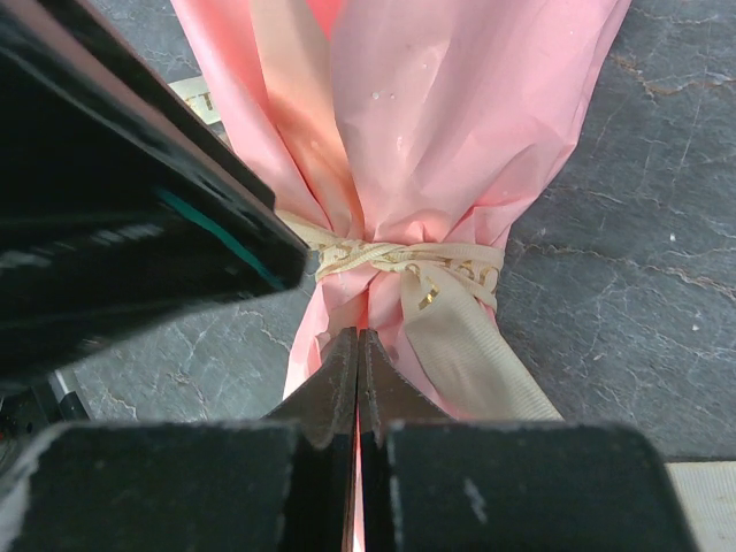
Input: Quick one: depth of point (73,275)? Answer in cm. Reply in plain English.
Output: The depth of point (73,275) is 7.5 centimeters.
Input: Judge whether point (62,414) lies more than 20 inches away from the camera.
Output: no
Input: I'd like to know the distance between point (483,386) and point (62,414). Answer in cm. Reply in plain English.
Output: The real-world distance between point (483,386) and point (62,414) is approximately 26.2 centimeters.
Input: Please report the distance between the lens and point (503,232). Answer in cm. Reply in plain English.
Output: The range from the camera to point (503,232) is 14.5 centimeters.
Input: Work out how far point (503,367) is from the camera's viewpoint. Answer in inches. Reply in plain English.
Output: The depth of point (503,367) is 4.6 inches.
